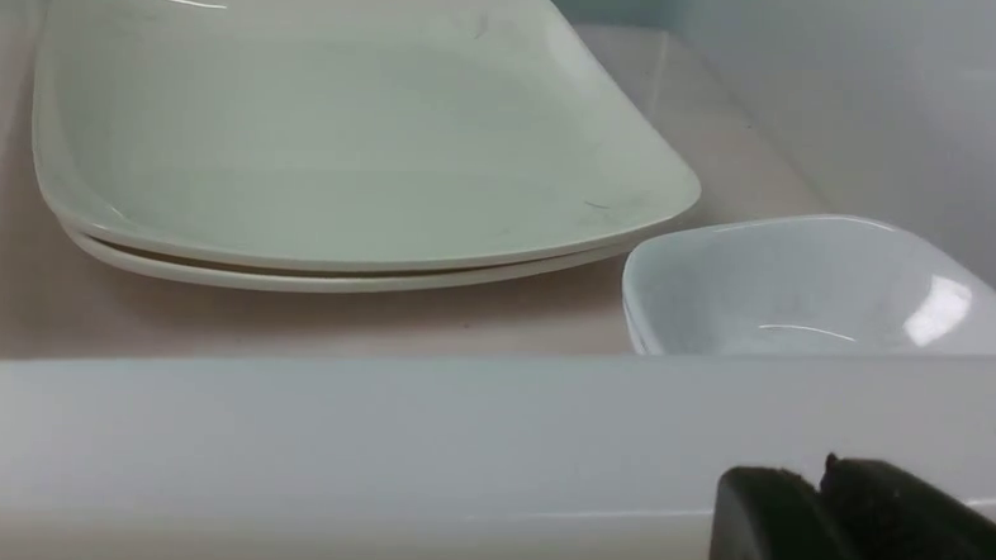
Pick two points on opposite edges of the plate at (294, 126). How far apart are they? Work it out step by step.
Real size ≈ 24.2 cm
Edges: (35, 116), (654, 129)
Size in the image = √((654 − 35)² + (129 − 116)²) = 619 px
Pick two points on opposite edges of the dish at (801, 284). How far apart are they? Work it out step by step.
Real size ≈ 11.6 cm
Edges: (624, 285), (987, 285)
Size in the image = 987 − 624 = 363 px
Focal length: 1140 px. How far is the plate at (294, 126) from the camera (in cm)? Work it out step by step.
Depth = focal length × real size ÷ size in the image = 1140 × 24.2 ÷ 619 = 44.6 cm
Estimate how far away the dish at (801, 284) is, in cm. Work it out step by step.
Depth = focal length × real size ÷ size in the image = 1140 × 11.6 ÷ 363 = 36.4 cm
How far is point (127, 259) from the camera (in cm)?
35.6
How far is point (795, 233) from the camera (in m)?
0.388
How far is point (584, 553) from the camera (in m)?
0.127
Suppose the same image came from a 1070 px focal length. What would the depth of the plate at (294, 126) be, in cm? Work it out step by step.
Depth = focal length × real size ÷ size in the image = 1070 × 24.2 ÷ 619 = 41.8 cm
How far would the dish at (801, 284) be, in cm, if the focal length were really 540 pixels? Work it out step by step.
Depth = focal length × real size ÷ size in the image = 540 × 11.6 ÷ 363 = 17.3 cm
